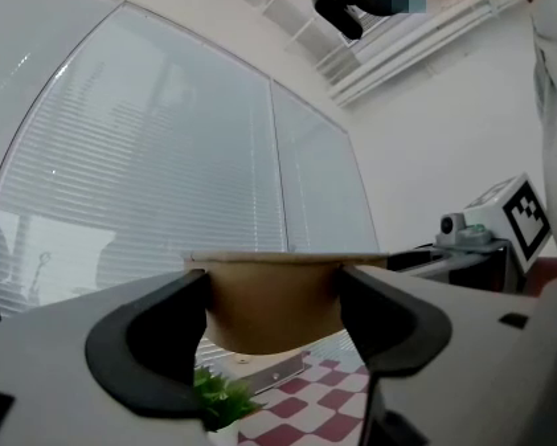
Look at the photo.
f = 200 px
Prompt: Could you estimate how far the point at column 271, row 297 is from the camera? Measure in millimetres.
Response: 89

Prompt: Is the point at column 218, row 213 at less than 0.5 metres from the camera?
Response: No.

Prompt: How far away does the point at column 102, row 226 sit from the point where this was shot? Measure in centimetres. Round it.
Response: 48

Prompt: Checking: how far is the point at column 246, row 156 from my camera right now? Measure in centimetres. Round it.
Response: 91

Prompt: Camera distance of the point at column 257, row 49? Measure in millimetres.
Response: 1175

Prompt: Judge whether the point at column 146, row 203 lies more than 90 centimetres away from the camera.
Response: No.

